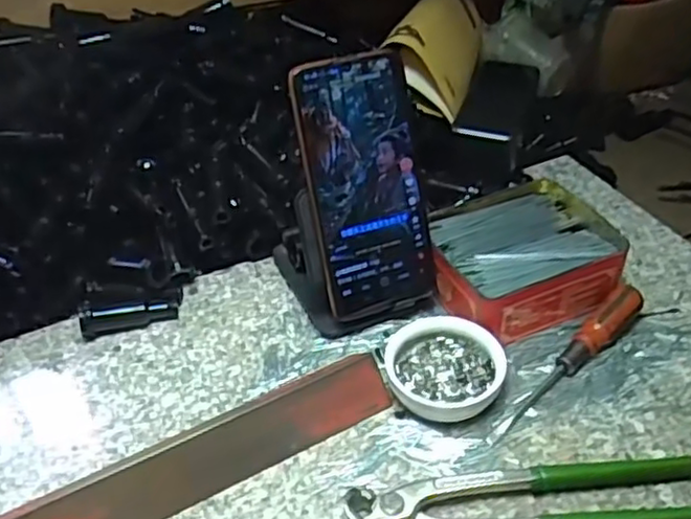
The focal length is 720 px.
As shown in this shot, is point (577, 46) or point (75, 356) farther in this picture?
point (577, 46)

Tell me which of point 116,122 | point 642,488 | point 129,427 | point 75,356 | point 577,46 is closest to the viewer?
point 642,488

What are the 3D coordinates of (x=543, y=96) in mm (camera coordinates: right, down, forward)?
(204, -167, 743)

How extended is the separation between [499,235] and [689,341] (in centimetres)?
14.5

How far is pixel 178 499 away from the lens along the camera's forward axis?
409mm

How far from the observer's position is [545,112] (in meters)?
0.74

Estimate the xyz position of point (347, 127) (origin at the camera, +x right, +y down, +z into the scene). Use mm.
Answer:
(1, -85, 464)

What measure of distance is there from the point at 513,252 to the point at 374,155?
0.12 metres

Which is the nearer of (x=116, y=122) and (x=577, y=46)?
(x=116, y=122)

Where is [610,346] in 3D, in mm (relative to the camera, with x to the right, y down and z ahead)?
(176, 58, 480)

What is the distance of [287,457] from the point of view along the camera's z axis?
0.43m

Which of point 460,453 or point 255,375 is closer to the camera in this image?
point 460,453

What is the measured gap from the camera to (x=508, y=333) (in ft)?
1.59

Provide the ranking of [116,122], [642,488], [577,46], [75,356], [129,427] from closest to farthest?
[642,488], [129,427], [75,356], [116,122], [577,46]

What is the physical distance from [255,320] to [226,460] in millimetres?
128

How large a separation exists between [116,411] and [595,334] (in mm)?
315

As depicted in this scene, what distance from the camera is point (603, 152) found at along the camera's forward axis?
2.397 ft

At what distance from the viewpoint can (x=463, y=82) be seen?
0.68 m

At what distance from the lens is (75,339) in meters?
0.52

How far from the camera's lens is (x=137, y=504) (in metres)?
0.40

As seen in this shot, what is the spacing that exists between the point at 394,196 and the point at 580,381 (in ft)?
0.56

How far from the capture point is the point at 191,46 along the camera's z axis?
0.64 m

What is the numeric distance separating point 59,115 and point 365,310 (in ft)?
0.93
